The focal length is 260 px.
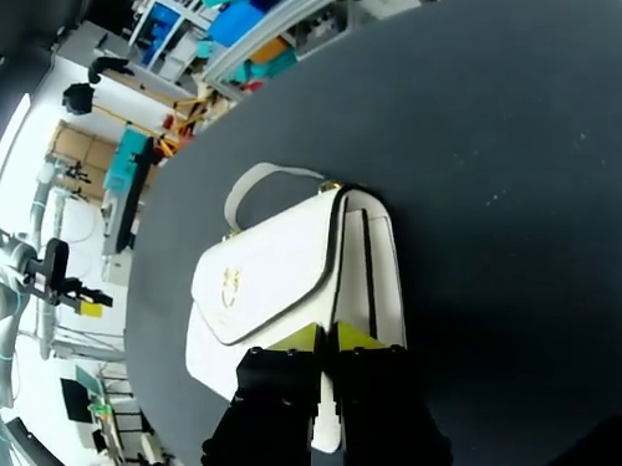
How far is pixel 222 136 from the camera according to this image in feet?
1.44

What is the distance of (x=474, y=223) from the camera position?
145mm

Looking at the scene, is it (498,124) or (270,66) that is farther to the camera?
(270,66)

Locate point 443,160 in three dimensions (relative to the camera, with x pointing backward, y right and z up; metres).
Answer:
(-0.168, 0.095, 0.052)

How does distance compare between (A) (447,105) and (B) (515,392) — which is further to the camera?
(A) (447,105)

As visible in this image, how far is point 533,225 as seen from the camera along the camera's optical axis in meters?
0.12

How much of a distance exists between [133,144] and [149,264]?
109.5cm

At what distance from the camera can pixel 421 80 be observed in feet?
0.64

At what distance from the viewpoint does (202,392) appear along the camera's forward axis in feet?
0.95

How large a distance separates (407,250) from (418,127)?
10.1 centimetres

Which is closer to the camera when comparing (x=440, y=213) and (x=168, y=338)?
(x=440, y=213)

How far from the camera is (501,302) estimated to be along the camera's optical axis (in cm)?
12.2

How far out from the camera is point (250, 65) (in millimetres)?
1743

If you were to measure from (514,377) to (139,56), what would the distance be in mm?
4124

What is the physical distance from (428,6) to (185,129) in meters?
3.61

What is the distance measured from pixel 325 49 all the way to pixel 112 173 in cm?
140.7

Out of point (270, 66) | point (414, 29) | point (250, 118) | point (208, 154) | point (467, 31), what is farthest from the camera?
point (270, 66)

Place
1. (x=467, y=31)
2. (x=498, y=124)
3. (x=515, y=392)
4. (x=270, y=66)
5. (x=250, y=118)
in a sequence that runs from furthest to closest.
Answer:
(x=270, y=66)
(x=250, y=118)
(x=467, y=31)
(x=498, y=124)
(x=515, y=392)

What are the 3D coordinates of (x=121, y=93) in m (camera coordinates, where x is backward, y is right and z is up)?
(-2.349, -2.447, 1.717)

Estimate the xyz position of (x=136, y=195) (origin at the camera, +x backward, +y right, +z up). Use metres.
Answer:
(-1.237, -0.986, 0.198)

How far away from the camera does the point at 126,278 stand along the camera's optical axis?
93.71 inches

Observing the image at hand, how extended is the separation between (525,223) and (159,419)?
655 millimetres

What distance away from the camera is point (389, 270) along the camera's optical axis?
0.490ft
